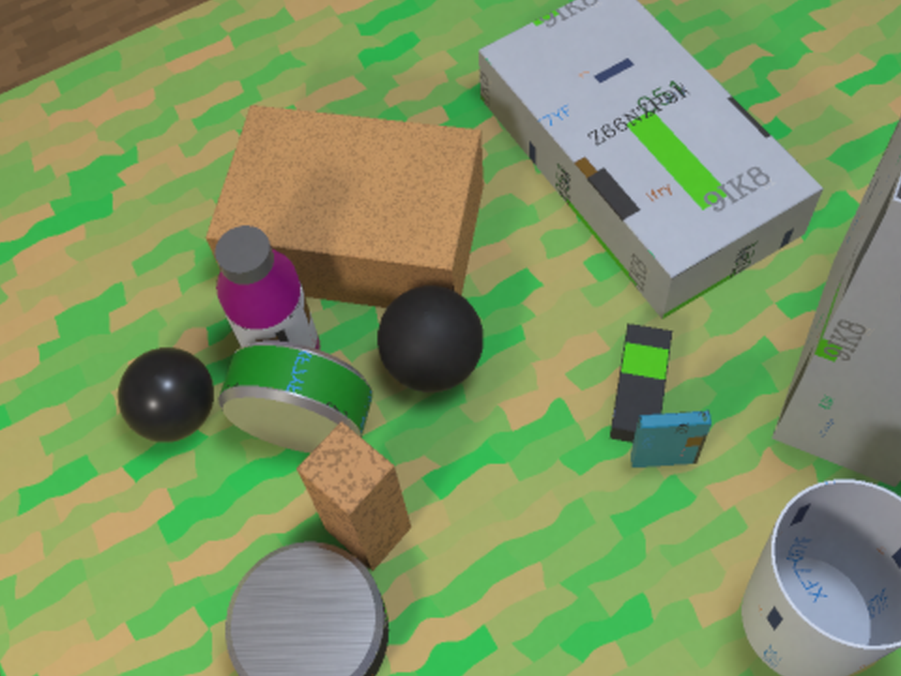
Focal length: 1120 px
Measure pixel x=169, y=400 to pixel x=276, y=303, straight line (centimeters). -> Roughly 8.8 cm
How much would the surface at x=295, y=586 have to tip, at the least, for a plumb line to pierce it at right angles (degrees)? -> Roughly 0°
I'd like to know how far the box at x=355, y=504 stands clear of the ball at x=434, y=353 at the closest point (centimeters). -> Roughly 5.9 cm
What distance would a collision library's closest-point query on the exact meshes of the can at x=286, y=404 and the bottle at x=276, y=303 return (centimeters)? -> Roughly 0.6 cm
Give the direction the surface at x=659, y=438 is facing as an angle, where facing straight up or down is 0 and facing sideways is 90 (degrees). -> Roughly 90°
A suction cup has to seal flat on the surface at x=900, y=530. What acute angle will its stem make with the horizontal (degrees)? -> Roughly 2°
